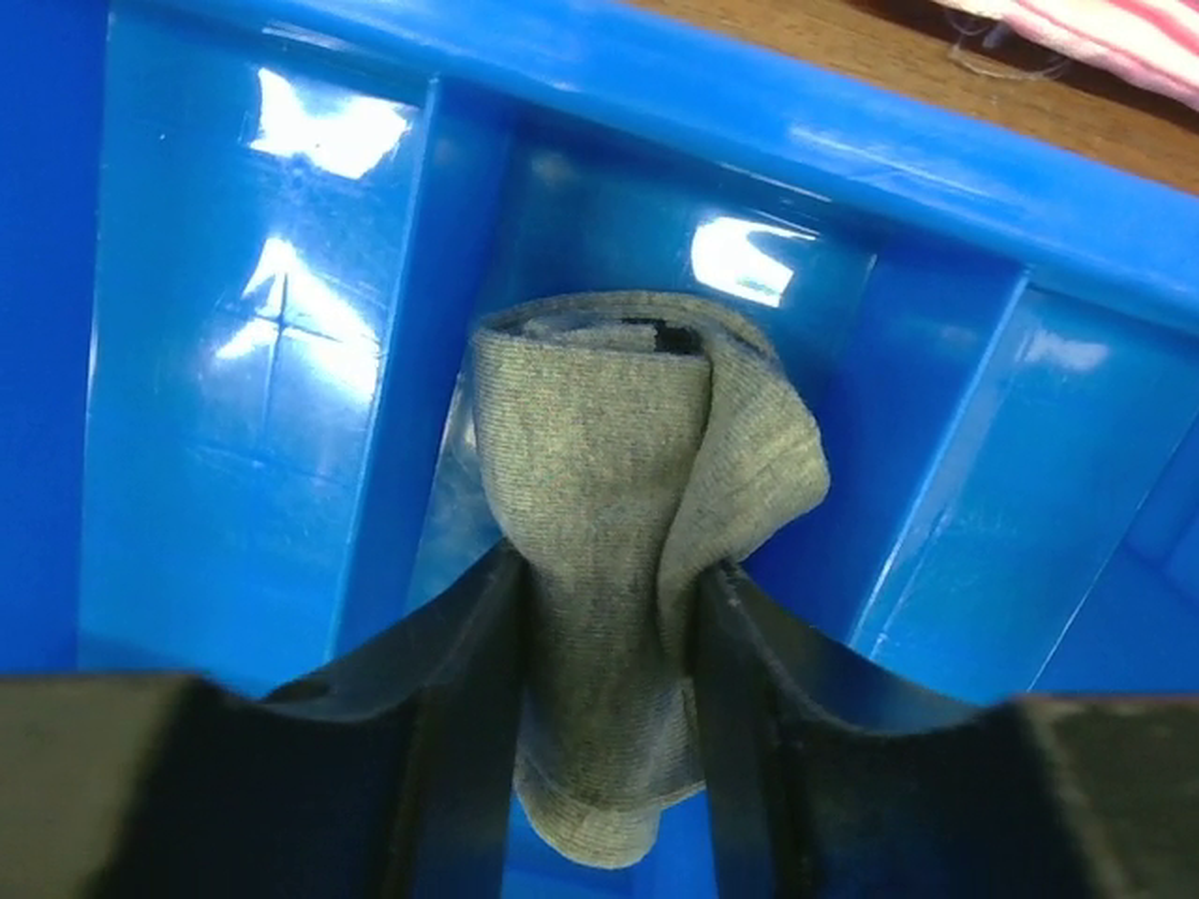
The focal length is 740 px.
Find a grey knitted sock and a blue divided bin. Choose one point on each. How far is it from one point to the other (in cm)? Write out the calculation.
Grey knitted sock: at (651, 441), depth ≈ 12.3 cm
Blue divided bin: at (330, 178), depth ≈ 15.1 cm
Offset across the image ≈ 8.5 cm
Depth offset = 15.1 − 12.3 = 2.8 cm
Total distance = √(offset across the image² + depth offset²) = √(8.5² + 2.8²) = 8.9 cm
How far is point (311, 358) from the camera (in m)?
0.165
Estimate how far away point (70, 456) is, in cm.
16.9
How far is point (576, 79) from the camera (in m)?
0.071
